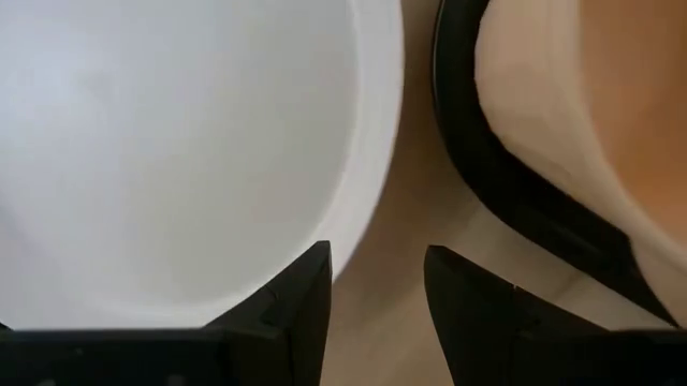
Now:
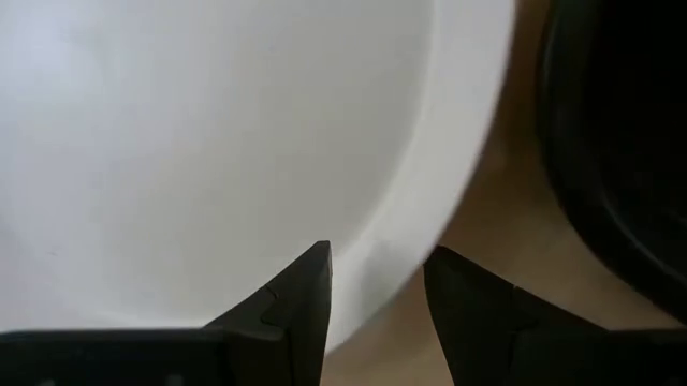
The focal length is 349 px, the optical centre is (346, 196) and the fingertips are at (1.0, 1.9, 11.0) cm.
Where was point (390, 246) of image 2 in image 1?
[345, 226]
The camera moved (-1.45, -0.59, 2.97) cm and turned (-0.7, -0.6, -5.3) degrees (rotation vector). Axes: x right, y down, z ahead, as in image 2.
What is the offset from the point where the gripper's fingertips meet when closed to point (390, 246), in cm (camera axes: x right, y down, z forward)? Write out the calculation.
Match in image 1: (345, 226)
Lens distortion: small
With the camera's turn undone = (345, 226) rotated by (0.7, 0.6, 5.3) degrees = (346, 222)
Disparity in x = 346 - 390 = -44 px
Pixels from centre = 346 - 346 = 0 px
Depth = (focal length * move right - pixels from centre * move ahead) / disparity = (349 * (-1.45) - 0 * 2.97) / (-44) = (-506.05 - 0) / (-44) = -506.05 / (-44) = 11.5 cm
Right of the camera = (x - centre x) * depth / focal length = (390 - 346) * 11.5 / 349 = 1.4 cm
Down from the camera = (y - centre y) * depth / focal length = (246 - 196) * 11.5 / 349 = 1.6 cm
From the fingertips = (right, down, depth) - fingertips = (1.4, 1.6, 11.5) - (1.0, 1.9, 11.0) = (0.4, -0.3, 0.5) cm
If I closed now, would that point be between the fingertips? maybe
